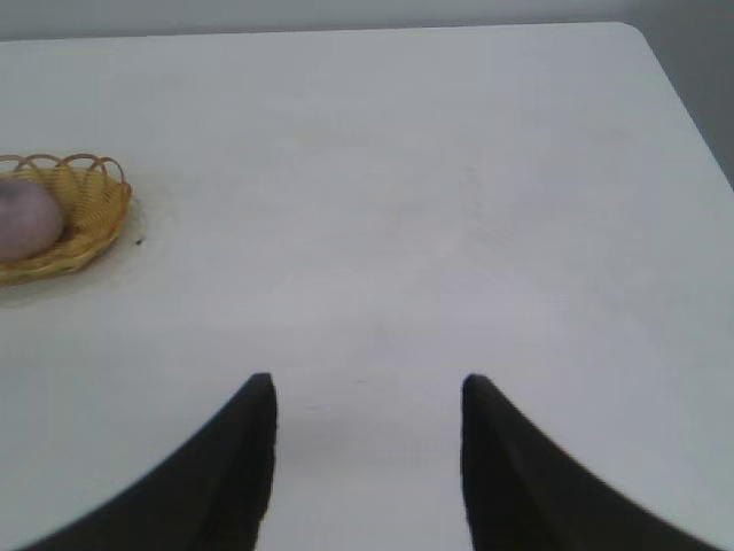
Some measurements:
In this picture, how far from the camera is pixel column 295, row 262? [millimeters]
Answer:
432 mm, roughly.
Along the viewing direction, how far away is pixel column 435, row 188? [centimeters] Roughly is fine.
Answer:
The depth is 48 cm.
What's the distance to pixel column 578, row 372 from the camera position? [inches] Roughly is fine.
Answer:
It's about 14 in away.
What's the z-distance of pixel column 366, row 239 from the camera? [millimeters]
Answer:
About 444 mm from the camera.
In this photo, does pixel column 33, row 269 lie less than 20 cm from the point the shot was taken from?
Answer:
no
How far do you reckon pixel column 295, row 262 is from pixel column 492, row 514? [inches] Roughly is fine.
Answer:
The distance is about 14 in.
